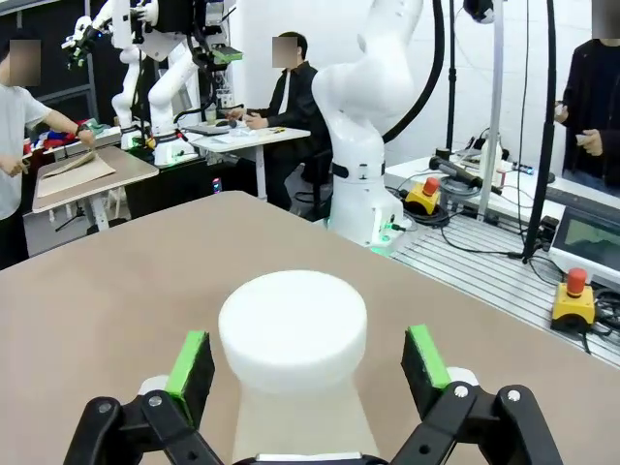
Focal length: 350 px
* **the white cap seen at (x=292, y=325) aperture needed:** 5 cm
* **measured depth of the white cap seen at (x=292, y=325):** 11 cm
